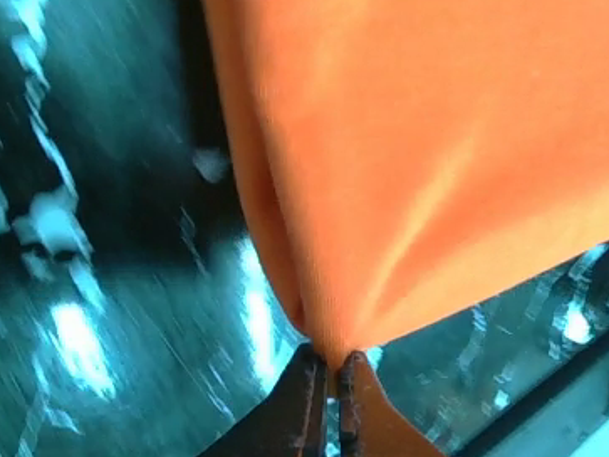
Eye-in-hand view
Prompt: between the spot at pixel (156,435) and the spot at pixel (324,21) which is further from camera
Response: The spot at pixel (156,435).

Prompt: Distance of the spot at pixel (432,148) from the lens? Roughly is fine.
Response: ~14 cm.

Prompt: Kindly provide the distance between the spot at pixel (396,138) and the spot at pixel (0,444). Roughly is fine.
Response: ~10 cm.

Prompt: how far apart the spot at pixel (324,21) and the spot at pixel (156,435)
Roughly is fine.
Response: ~11 cm.

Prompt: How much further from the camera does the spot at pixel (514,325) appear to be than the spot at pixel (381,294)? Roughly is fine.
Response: ~14 cm.

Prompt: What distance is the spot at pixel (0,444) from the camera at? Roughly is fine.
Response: ~13 cm.

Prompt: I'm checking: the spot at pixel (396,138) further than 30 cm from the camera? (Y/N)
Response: N.

